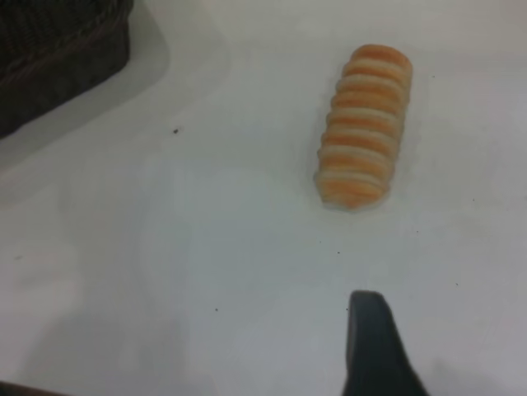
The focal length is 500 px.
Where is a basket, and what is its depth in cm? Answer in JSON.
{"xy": [61, 45], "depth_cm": 44.1}
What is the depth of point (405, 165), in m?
0.43
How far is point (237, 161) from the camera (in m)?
0.46
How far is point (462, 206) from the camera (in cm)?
41.6
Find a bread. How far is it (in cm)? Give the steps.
Location: (365, 120)
Opposite edges: (344, 207), (383, 46)
Size in the image = √((383 - 344)² + (207 - 46)²) = 166 px
True size ≈ 14.5 cm
Depth = focal length · true size / size in the image = 500 · 14.5 / 166 = 43.7 cm
